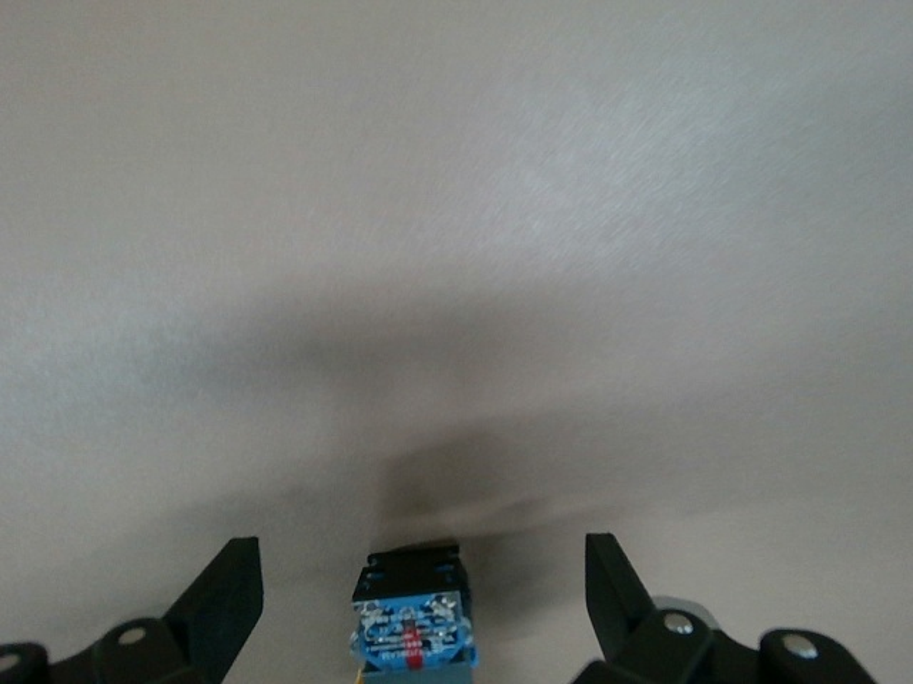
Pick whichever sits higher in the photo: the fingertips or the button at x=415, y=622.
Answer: The fingertips are higher in the photo.
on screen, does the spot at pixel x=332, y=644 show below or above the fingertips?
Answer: The spot at pixel x=332, y=644 appears below the fingertips in the image.
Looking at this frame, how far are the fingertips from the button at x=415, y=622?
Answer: Something like 2.3 cm.
